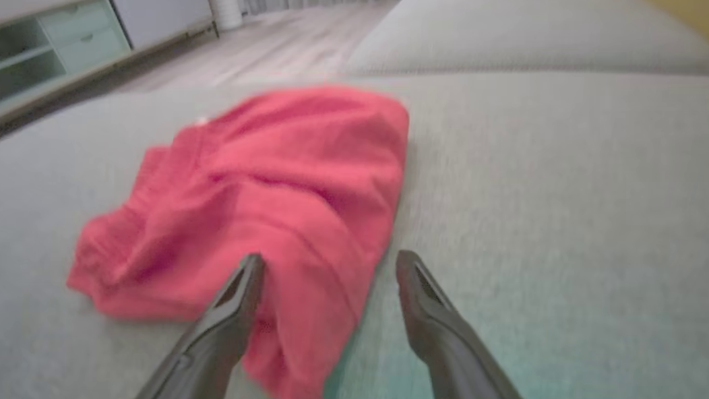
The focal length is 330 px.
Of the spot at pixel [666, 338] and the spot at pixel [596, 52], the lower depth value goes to the spot at pixel [666, 338].
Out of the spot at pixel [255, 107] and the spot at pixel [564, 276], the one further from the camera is the spot at pixel [255, 107].
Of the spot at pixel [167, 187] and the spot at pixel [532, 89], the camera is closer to the spot at pixel [167, 187].
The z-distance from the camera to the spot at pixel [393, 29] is 65.4 centimeters.
